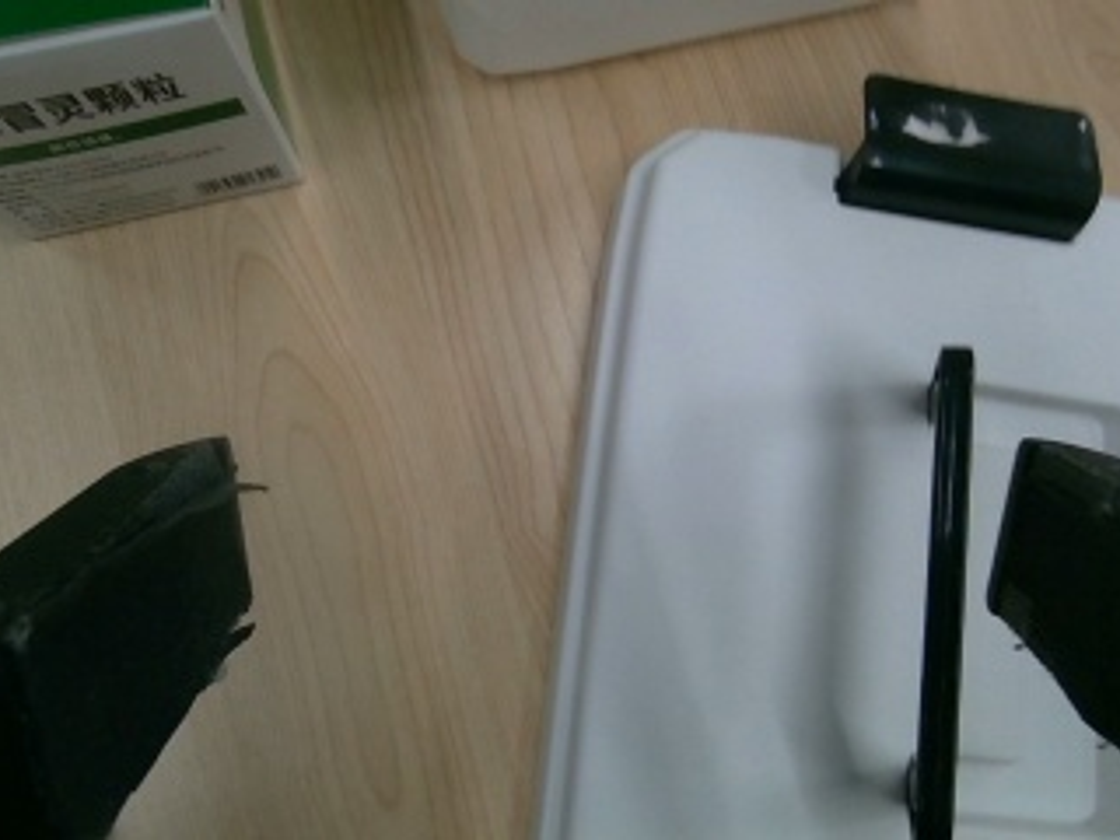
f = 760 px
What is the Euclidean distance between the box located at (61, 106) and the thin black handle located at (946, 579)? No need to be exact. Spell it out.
Twenty-one centimetres
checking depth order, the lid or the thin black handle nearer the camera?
The thin black handle
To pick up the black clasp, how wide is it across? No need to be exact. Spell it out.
Three centimetres
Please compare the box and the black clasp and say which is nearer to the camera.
The box
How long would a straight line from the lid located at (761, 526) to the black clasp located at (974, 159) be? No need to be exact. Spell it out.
Eleven centimetres
